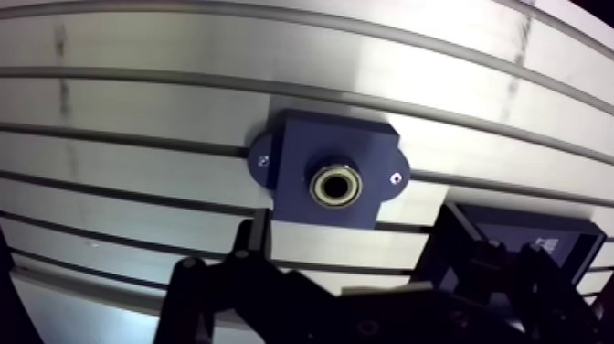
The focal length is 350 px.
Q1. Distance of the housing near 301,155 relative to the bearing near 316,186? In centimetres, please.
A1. 2.1

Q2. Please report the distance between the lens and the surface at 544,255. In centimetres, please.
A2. 11.2

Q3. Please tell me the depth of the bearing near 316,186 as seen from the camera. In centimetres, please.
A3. 22.5

